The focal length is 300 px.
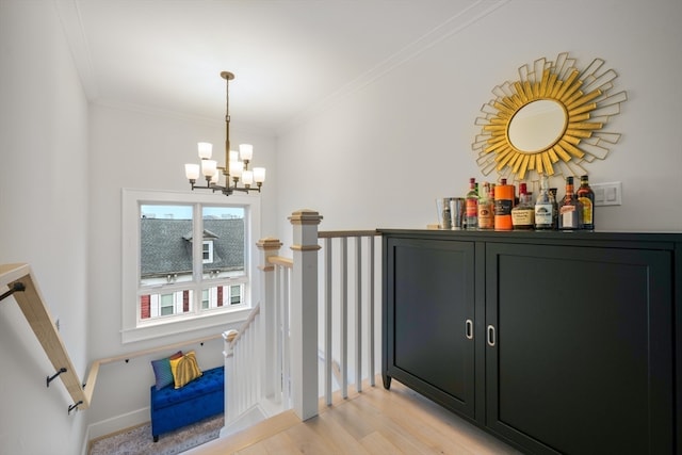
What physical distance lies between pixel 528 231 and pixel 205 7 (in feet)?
7.73

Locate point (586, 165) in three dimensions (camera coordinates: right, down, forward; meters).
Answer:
(1.26, -0.32, 1.53)

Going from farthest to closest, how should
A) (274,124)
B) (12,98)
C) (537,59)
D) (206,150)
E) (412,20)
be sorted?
(274,124) > (206,150) > (412,20) > (537,59) > (12,98)

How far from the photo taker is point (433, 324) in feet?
5.33

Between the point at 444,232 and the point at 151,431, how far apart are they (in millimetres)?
4127

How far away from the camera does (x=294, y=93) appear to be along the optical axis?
10.7 ft

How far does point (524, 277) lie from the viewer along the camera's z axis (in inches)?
50.4

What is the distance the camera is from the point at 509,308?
4.34 feet

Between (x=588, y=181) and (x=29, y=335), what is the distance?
2.88 meters

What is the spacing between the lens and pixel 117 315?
360 centimetres

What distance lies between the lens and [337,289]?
3.16 m

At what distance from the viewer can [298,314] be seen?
1.62 m

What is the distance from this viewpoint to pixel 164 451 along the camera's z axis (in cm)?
331

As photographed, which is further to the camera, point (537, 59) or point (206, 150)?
point (206, 150)

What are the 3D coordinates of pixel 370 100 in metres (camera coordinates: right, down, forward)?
(0.28, -1.21, 2.85)

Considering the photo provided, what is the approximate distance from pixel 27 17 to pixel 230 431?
300 cm

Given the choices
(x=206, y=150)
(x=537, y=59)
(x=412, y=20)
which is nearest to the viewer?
(x=537, y=59)

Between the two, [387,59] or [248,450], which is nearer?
[248,450]

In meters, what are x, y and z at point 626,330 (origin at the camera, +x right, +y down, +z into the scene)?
(0.98, 0.35, 1.02)

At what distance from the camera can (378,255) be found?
8.85 ft

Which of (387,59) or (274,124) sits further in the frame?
(274,124)

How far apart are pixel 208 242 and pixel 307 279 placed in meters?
3.20

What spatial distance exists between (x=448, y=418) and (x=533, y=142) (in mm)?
1619
